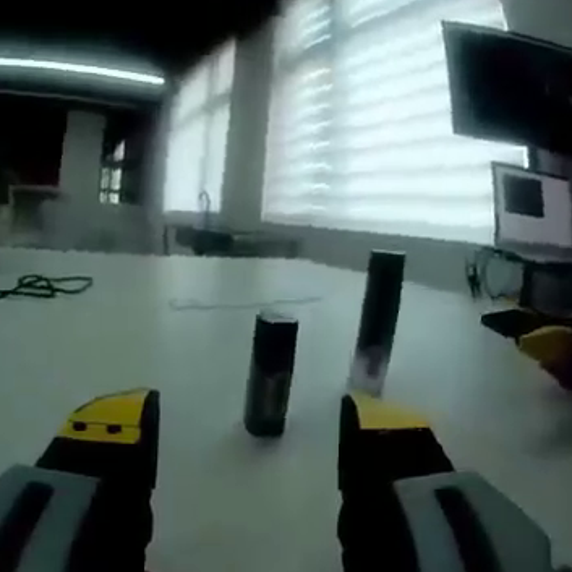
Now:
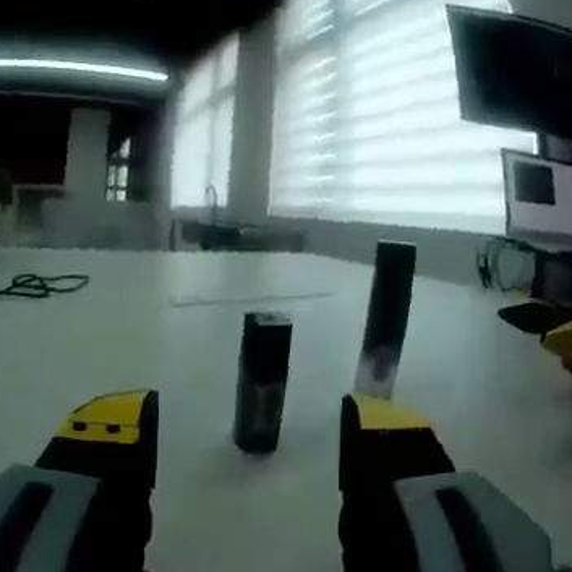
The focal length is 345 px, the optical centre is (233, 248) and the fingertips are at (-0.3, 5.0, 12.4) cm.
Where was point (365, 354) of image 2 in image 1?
[359, 352]
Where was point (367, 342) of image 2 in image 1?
[360, 342]
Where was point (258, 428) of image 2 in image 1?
[267, 415]
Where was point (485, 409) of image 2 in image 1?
[475, 408]
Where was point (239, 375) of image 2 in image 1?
[250, 368]
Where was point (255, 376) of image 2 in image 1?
[265, 368]
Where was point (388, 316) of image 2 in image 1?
[379, 320]
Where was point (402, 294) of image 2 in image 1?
[393, 299]
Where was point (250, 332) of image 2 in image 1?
[260, 329]
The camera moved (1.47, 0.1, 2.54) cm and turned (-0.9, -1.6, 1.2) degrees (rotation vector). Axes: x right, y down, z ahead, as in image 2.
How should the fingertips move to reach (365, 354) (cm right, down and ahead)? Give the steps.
In image 1: (359, 352)
Lens distortion: too large to triangulate
Estimated depth ~ 23.4 cm
Right of the camera ~ 9.8 cm
Down from the camera ~ 7.8 cm
Offset = (right, down, depth) - fingertips = (9.8, 7.8, 23.4) - (-0.3, 5.0, 12.4) = (10.1, 2.8, 11.0) cm
Between the fingers? no
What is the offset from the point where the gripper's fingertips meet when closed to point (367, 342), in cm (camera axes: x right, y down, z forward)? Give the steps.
In image 1: (360, 342)
Lens distortion: too large to triangulate
Estimated depth ~ 23.3 cm
Right of the camera ~ 9.8 cm
Down from the camera ~ 6.9 cm
Offset = (right, down, depth) - fingertips = (9.8, 6.9, 23.3) - (-0.3, 5.0, 12.4) = (10.1, 1.9, 10.9) cm
Between the fingers? no
